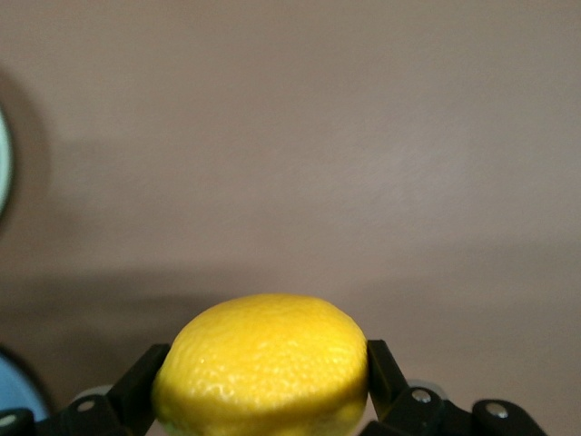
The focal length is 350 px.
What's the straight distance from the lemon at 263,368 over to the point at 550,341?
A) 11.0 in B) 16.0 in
A) 11.0 in

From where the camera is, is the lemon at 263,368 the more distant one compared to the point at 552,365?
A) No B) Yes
A) No

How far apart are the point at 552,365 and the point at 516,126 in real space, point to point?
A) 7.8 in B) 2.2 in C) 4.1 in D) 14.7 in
A) 7.8 in

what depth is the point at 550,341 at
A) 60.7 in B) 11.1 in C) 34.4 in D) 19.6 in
B) 11.1 in

